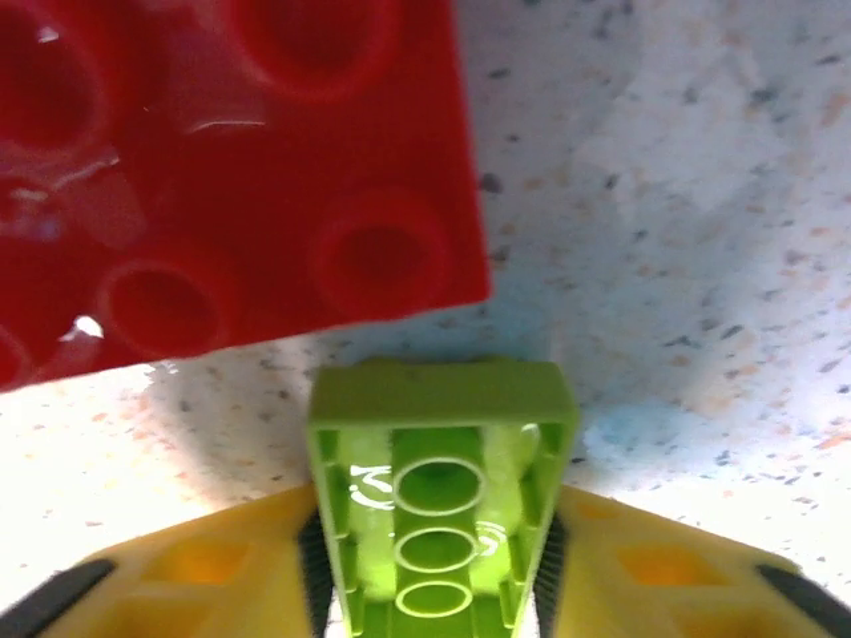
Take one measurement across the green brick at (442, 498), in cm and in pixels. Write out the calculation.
Physical span ≈ 3.1 cm
Edge pixels: (318, 498), (555, 498)
Span in pixels = 555 - 318 = 237 px
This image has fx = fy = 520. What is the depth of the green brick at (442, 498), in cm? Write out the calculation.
Depth = focal length * physical span / span in pixels = 520 * 3.1 / 237 = 6.8 cm
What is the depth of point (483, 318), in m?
0.07
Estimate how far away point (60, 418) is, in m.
0.07
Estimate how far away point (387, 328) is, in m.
0.07
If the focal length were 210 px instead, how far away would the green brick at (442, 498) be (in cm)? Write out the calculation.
Depth = focal length * physical span / span in pixels = 210 * 3.1 / 237 = 2.7 cm
